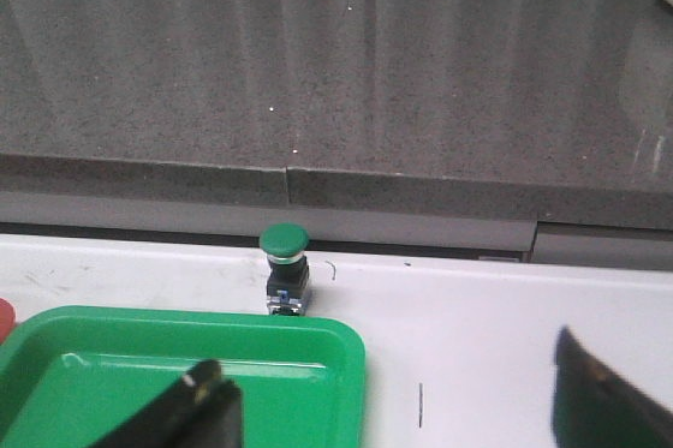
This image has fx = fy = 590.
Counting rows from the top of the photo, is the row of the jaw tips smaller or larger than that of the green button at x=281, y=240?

larger

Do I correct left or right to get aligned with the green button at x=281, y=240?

left

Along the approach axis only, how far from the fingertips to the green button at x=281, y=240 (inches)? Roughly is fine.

13

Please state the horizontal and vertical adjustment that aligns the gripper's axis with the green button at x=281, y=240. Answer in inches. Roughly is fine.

left 3 / down 4

